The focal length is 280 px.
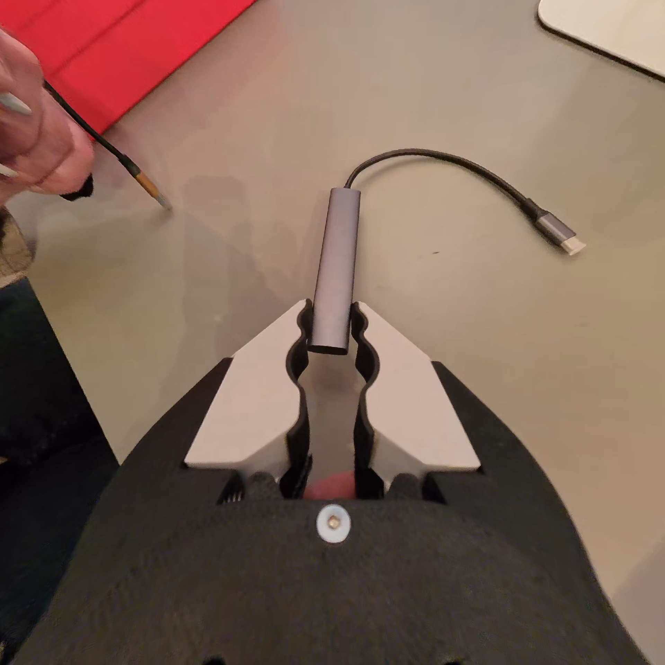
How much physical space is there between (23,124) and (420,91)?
0.26m

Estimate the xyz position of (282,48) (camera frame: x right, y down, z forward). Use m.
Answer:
(-0.049, -0.278, 0.273)

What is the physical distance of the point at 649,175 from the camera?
17.5cm

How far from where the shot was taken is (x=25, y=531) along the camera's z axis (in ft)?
0.70

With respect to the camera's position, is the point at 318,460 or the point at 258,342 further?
the point at 318,460

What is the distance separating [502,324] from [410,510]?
0.15m

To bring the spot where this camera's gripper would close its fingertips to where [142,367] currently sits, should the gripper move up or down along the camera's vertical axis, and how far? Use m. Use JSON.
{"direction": "down", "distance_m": 0.041}

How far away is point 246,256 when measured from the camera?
213mm

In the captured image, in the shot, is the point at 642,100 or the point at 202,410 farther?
the point at 642,100

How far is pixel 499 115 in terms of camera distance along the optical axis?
20.8cm

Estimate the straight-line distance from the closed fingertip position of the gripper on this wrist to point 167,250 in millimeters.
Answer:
164

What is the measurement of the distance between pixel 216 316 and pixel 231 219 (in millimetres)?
82

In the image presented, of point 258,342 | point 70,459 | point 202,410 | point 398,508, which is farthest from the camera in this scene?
point 70,459

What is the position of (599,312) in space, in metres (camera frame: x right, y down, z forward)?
(0.152, -0.012, 0.159)

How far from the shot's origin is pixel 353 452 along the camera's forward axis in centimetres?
16.2

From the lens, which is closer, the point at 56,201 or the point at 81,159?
the point at 81,159

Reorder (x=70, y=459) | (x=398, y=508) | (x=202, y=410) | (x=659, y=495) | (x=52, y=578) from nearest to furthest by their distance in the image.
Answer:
(x=398, y=508)
(x=202, y=410)
(x=659, y=495)
(x=52, y=578)
(x=70, y=459)

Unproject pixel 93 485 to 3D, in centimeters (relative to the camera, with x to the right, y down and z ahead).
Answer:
(-19.6, 12.6, 22.9)

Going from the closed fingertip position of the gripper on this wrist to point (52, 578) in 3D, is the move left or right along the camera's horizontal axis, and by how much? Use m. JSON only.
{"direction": "left", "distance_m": 0.199}

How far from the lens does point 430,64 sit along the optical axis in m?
0.23

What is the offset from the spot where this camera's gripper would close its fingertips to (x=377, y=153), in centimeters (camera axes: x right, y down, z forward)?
(3.5, -12.5, 6.6)

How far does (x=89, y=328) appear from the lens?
22.0 cm

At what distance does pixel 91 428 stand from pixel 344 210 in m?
0.35

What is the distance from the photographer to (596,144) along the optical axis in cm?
18.7

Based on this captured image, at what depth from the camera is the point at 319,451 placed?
16.5 cm

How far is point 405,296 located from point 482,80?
0.629ft

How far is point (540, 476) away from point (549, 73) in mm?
295
